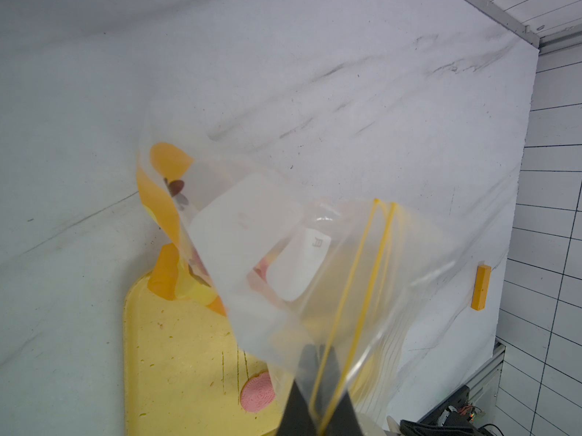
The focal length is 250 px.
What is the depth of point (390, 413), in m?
0.44
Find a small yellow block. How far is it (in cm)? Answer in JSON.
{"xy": [484, 270], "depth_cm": 52.6}
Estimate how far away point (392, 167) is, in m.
0.35
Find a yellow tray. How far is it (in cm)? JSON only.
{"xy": [188, 369], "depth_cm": 23.7}
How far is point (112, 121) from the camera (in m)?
0.18
